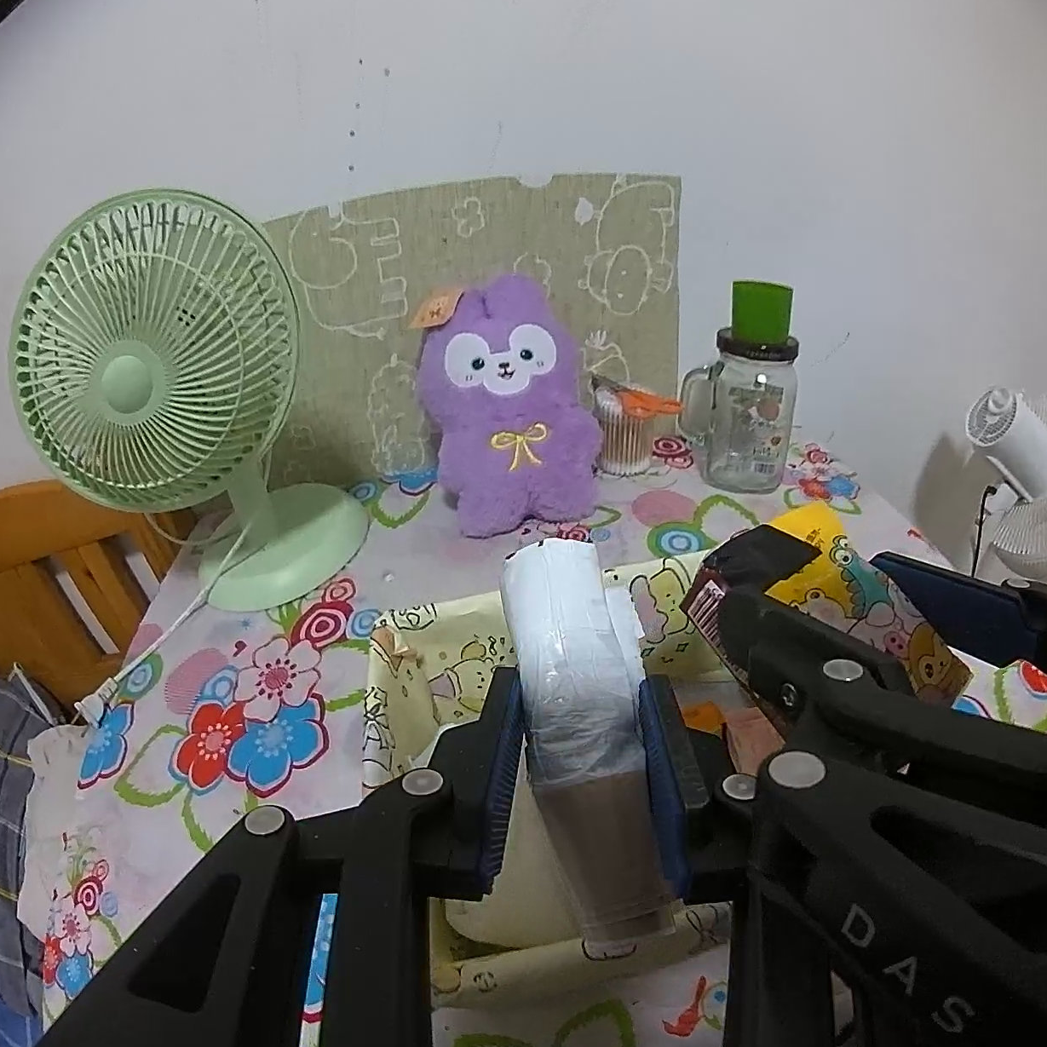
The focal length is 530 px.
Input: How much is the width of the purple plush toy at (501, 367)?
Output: 4.7 inches
